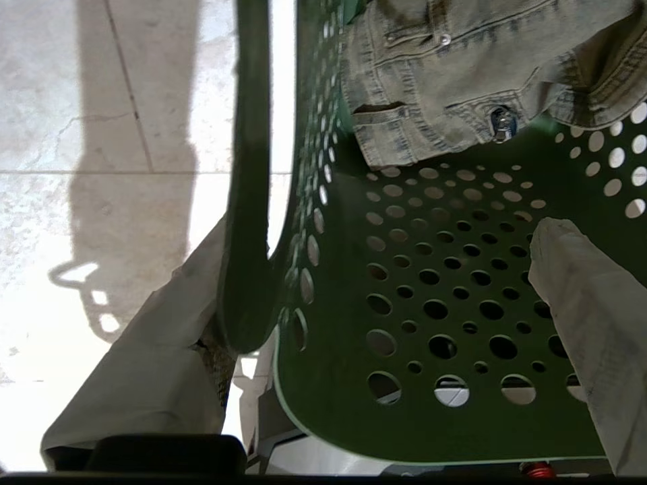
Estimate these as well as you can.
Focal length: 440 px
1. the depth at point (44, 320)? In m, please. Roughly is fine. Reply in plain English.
Point (44, 320) is at a depth of 0.65 m.
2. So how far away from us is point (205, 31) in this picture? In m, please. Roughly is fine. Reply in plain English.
The depth of point (205, 31) is 0.42 m.
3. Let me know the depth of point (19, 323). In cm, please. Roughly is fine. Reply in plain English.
Point (19, 323) lies at roughly 65 cm from the camera.
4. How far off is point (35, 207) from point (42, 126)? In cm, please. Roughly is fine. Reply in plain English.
Between point (42, 126) and point (35, 207), the distance is 11 cm.
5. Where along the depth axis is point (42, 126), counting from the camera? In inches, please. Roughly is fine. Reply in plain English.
The distance between the lens and point (42, 126) is 19 in.
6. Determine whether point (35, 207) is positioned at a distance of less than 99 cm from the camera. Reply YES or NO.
YES
